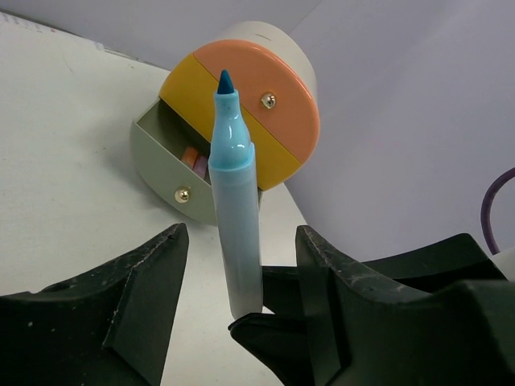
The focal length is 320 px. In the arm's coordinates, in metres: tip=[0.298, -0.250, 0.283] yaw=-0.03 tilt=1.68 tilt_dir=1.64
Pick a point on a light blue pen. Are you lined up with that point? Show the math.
Light blue pen: at (231, 162)
Where the gripper would land if lowered straight down: (42, 371)
Offset right in the image ≈ -0.040 m (measured parallel to the ground, though from here the point appears right of the landing spot)
Offset up in the image ≈ -0.022 m (measured parallel to the ground, though from here the point appears above the landing spot)
Image right, in the arm's axes = (cos(yaw), sin(yaw)) = (cos(-0.03), sin(-0.03)) = (1.000, -0.030)
Image up, in the arm's axes = (-sin(yaw), cos(yaw)) = (0.030, 1.000)
Move = offset right × image right + offset up × image up = -0.040 × (1.000, -0.030) + (-0.022) × (0.030, 1.000) = (-0.041, -0.021) m
New position = tip + move = (0.298, -0.250) + (-0.041, -0.021) = (0.257, -0.271) m
Length of the move = √((-0.041)² + (-0.021)²) = 0.046 m
Lined up (within 0.02 m)? 0.046 ≥ 0.02, so no
